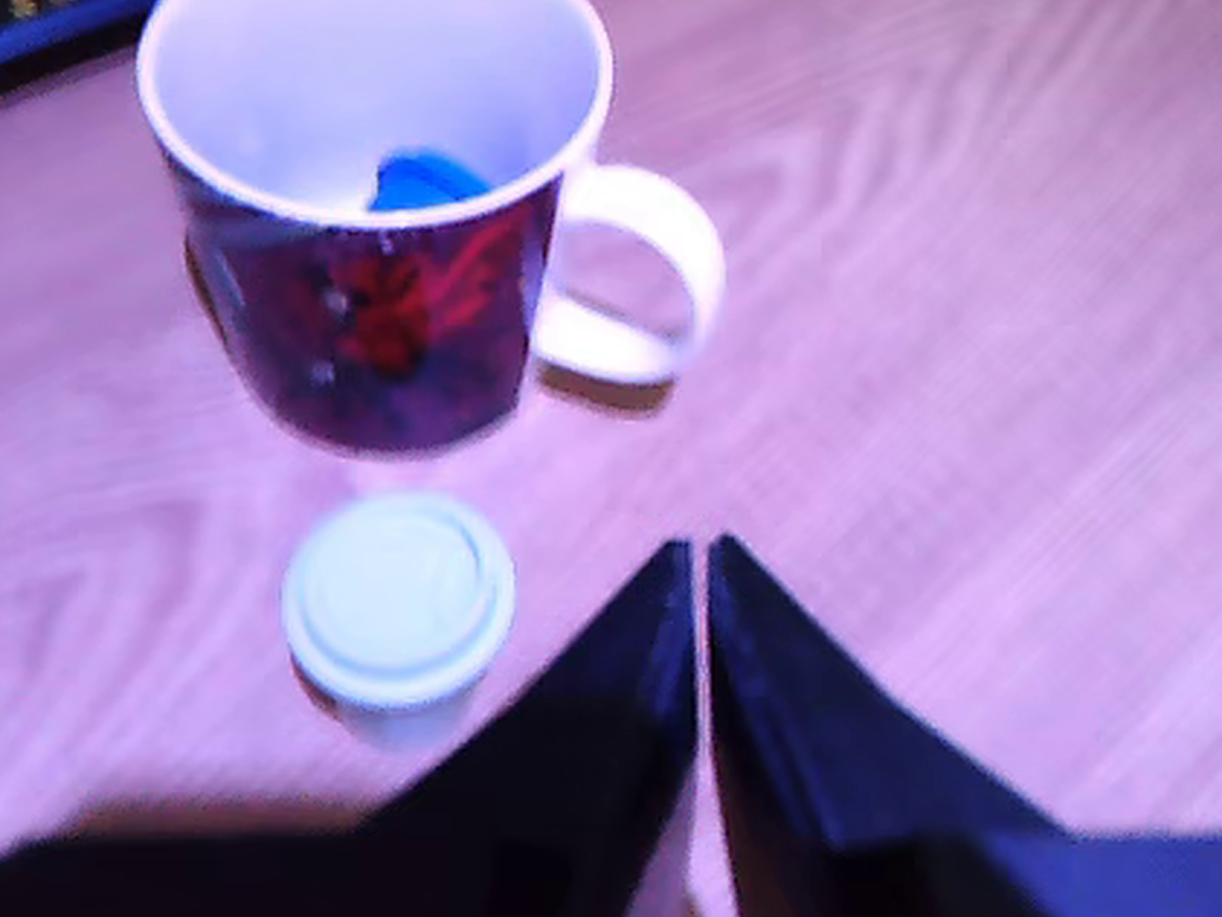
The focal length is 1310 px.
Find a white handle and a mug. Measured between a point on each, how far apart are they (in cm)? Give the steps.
White handle: pixel (581, 338), depth ≈ 26.6 cm
Mug: pixel (335, 53), depth ≈ 27.5 cm
Gap in the image plane ≈ 7.9 cm
Depth gap = 27.5 − 26.6 = 0.9 cm
Distance = √(gap in the image plane² + depth gap²) = √(7.9² + 0.9²) = 8.0 cm
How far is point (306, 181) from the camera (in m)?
0.293
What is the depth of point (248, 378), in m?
0.268
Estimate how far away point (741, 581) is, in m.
0.116
